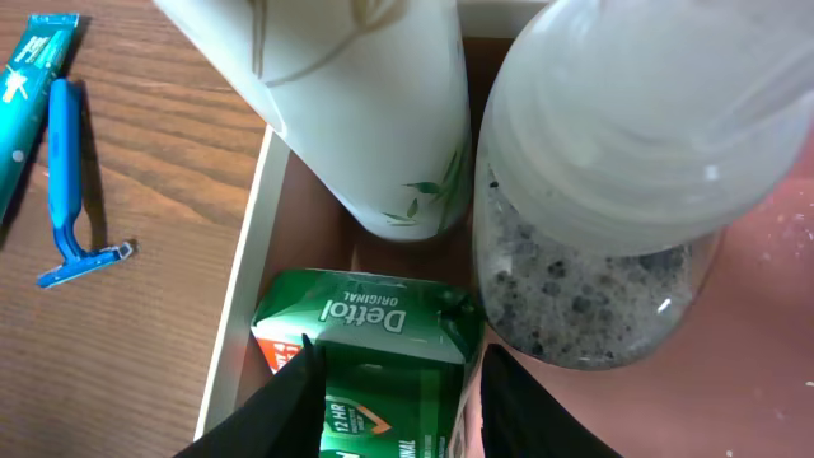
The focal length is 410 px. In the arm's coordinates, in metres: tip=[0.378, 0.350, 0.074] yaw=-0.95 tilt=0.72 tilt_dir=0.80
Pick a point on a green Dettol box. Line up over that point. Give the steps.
Green Dettol box: pixel (369, 323)
Going straight down, the gripper lands at: (402, 378)
Gap right in the image ~ -0.006 m
Gap up in the image ~ 0.013 m
Image right, in the arm's axes = (cos(yaw), sin(yaw)) = (cos(-0.95), sin(-0.95)) = (0.582, -0.813)
Image up, in the arm's axes = (-sin(yaw), cos(yaw)) = (0.813, 0.582)
Move = gap right * image right + gap up * image up = -0.006 * (0.582, -0.813) + 0.013 * (0.813, 0.582) = (0.007, 0.012) m
Goal = tip + move = (0.378, 0.350) + (0.007, 0.012) = (0.385, 0.362) m
Length of the move = sqrt(0.007**2 + 0.012**2) = 0.014 m
Lined up to begin with (within 0.02 m)? 0.014 < 0.02, so yes
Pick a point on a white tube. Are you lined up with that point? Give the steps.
White tube: pixel (356, 88)
Going straight down, the gripper lands at: (402, 378)
Gap right in the image ~ 0.001 m
Gap up in the image ~ 0.042 m
Image right, in the arm's axes = (cos(yaw), sin(yaw)) = (cos(-0.95), sin(-0.95)) = (0.582, -0.813)
Image up, in the arm's axes = (-sin(yaw), cos(yaw)) = (0.813, 0.582)
Move = gap right * image right + gap up * image up = 0.001 * (0.582, -0.813) + 0.042 * (0.813, 0.582) = (0.035, 0.024) m
Goal = tip + move = (0.378, 0.350) + (0.035, 0.024) = (0.413, 0.374) m
Length of the move = sqrt(0.035**2 + 0.024**2) = 0.042 m
Lined up (within 0.02 m)? 0.042 >= 0.02, so no
